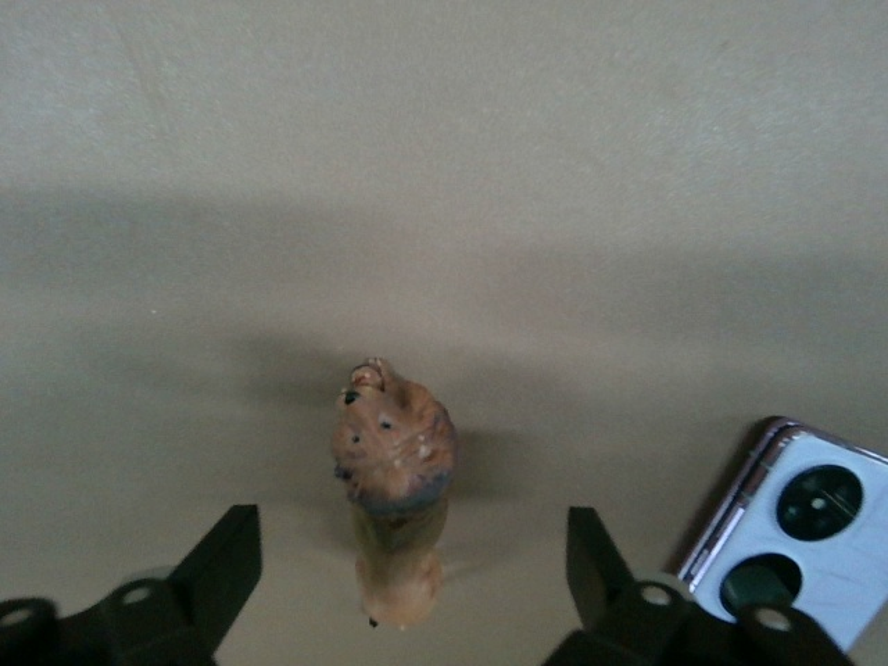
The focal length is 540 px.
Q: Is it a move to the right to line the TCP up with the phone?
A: yes
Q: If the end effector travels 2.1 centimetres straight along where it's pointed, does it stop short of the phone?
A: yes
